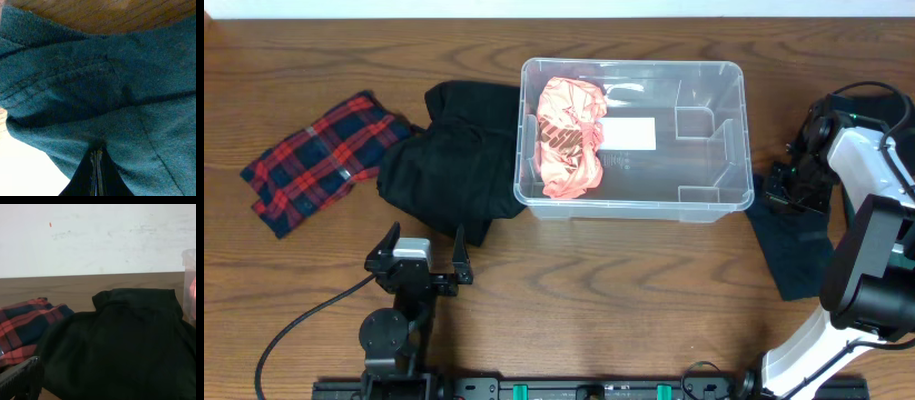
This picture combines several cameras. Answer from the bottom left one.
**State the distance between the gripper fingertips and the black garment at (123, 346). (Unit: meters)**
0.185

